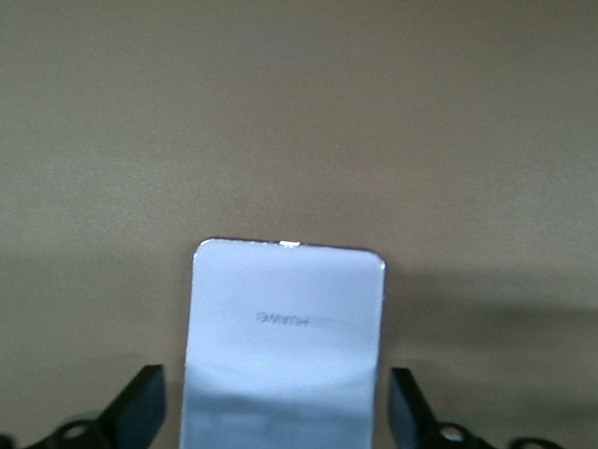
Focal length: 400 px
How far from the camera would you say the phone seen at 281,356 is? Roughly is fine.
Approximately 15 cm.
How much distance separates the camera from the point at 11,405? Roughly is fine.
Approximately 17 cm.
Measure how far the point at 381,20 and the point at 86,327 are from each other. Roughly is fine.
Approximately 19 cm.
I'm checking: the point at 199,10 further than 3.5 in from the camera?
Yes.
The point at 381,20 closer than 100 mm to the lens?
No.
